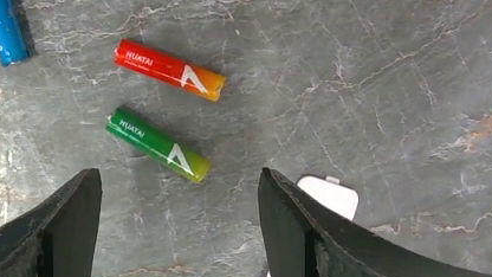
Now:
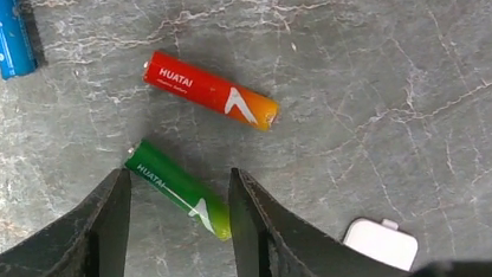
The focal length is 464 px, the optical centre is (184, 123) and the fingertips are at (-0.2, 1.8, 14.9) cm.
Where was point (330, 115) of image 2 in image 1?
[272, 87]
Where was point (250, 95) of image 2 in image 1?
[202, 71]
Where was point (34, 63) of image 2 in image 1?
[27, 53]
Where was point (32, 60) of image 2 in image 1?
[25, 51]
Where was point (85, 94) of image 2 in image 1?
[69, 77]
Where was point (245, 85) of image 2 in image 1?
[199, 65]
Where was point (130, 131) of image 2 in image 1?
[107, 107]
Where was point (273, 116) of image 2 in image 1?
[221, 88]
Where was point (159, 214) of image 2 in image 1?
[134, 177]
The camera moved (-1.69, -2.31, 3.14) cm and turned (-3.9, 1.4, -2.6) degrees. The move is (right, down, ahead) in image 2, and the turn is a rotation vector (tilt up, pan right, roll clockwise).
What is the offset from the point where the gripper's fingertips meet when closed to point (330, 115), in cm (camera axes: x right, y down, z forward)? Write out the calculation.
In image 1: (272, 87)
Lens distortion: small
Without the rotation = (272, 87) rotated by (3.9, -1.4, 2.6) degrees = (263, 59)
Disparity in x = 263 - 330 = -67 px
Pixels from centre = 263 - 184 = 79 px
Depth = (focal length * move right - pixels from centre * move ahead) / disparity = (464 * (-1.69) - 79 * 3.14) / (-67) = (-784.16 - 248.06) / (-67) = -1032.22 / (-67) = 15.4 cm
Right of the camera = (x - centre x) * depth / focal length = (330 - 184) * 15.4 / 464 = 4.8 cm
Down from the camera = (y - centre y) * depth / focal length = (115 - 123) * 15.4 / 464 = -0.3 cm
From the fingertips = (right, down, depth) - fingertips = (4.8, -0.3, 15.4) - (-0.2, 1.8, 14.9) = (5.0, -2.1, 0.5) cm
Between the fingers? no
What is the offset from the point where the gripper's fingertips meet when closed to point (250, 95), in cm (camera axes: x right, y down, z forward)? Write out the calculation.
In image 1: (202, 71)
Lens distortion: small
Without the rotation = (202, 71) rotated by (3.9, -1.4, 2.6) degrees = (194, 39)
Disparity in x = 194 - 250 = -56 px
Pixels from centre = 194 - 184 = 10 px
Depth = (focal length * move right - pixels from centre * move ahead) / disparity = (464 * (-1.69) - 10 * 3.14) / (-56) = (-784.16 - 31.4) / (-56) = -815.56 / (-56) = 14.6 cm
Right of the camera = (x - centre x) * depth / focal length = (250 - 184) * 14.6 / 464 = 2.1 cm
Down from the camera = (y - centre y) * depth / focal length = (95 - 123) * 14.6 / 464 = -0.9 cm
From the fingertips = (right, down, depth) - fingertips = (2.1, -0.9, 14.6) - (-0.2, 1.8, 14.9) = (2.3, -2.7, -0.3) cm
Between the fingers? no
